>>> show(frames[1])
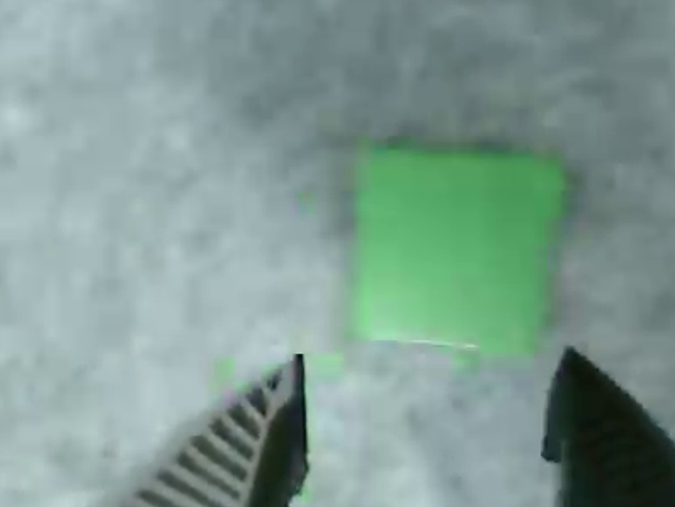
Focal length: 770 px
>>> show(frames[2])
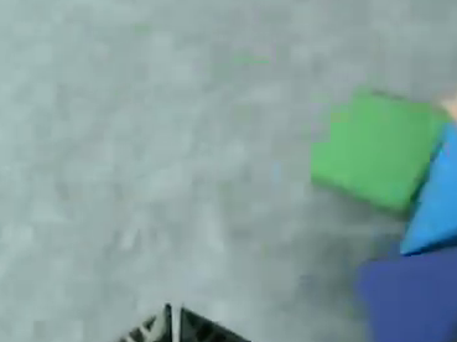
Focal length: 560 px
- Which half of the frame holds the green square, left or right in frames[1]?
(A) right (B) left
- A
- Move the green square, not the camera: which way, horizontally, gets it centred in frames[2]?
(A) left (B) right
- A
